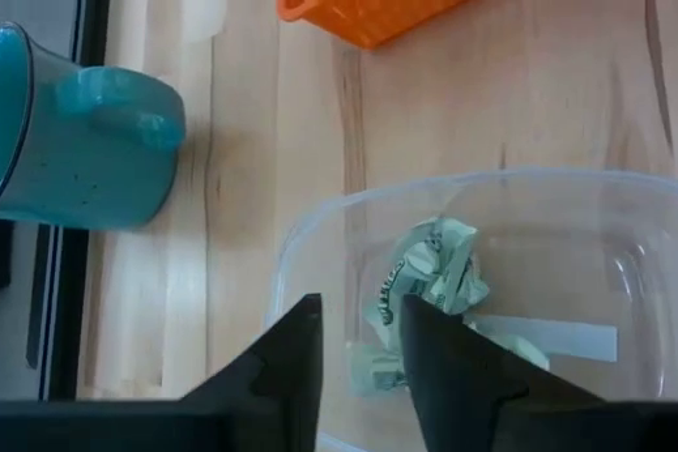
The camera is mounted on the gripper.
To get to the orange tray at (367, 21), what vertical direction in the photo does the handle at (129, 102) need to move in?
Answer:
up
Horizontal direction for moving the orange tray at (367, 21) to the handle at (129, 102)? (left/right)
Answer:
left
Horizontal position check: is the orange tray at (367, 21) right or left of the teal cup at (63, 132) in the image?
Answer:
right
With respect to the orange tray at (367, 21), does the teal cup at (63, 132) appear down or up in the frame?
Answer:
down
